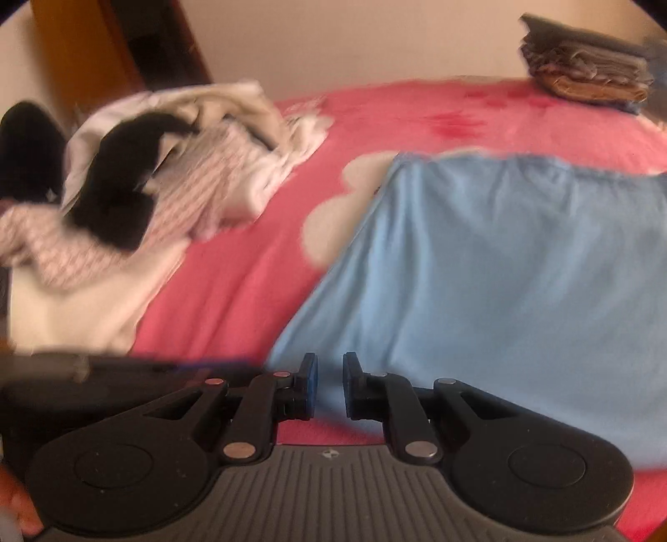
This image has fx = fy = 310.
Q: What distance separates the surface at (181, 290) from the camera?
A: Approximately 24.8 centimeters
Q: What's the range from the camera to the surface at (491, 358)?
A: Approximately 14.3 centimeters
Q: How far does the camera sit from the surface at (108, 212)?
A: Approximately 21.3 centimeters
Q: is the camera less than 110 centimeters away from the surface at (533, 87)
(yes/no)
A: Yes
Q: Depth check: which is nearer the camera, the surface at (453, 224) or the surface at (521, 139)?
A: The surface at (453, 224)
